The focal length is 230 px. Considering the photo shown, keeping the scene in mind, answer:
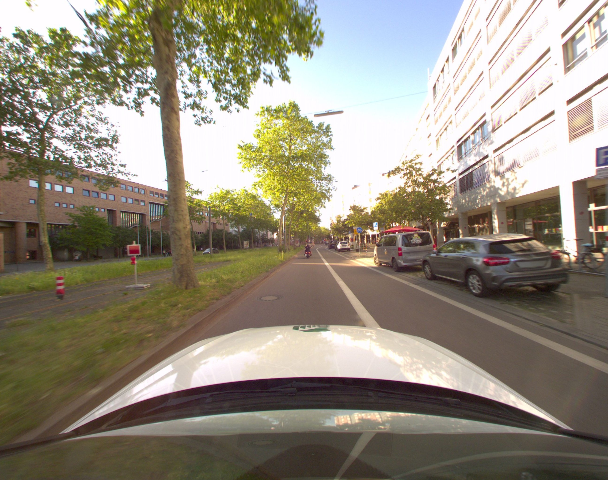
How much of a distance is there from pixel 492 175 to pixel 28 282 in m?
28.9

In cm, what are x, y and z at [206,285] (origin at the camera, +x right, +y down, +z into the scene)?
(-322, 147, 718)

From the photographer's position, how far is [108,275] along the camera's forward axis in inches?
538

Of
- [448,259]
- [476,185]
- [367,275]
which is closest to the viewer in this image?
[448,259]

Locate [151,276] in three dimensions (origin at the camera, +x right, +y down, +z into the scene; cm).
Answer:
(-954, 230, 1389)

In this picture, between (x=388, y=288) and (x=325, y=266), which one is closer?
(x=388, y=288)

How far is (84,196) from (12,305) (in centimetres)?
6177

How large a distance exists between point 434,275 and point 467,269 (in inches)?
81.3

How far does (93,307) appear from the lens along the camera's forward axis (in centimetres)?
669

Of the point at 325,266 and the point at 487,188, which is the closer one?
the point at 325,266

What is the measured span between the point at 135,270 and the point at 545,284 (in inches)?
825

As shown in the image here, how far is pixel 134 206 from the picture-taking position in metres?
63.6

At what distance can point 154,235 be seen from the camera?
182 ft

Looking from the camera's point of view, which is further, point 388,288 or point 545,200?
point 545,200

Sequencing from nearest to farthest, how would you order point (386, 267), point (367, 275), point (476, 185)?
point (367, 275)
point (386, 267)
point (476, 185)

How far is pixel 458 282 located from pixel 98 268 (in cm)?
2040

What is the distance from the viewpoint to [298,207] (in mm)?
38871

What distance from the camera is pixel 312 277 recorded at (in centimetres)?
1018

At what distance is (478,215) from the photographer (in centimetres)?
2514

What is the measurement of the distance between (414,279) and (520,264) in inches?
158

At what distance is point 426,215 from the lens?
19.4 meters

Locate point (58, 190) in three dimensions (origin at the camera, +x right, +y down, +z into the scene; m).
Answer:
(-52.34, -10.01, 47.67)

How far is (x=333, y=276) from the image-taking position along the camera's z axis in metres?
10.5
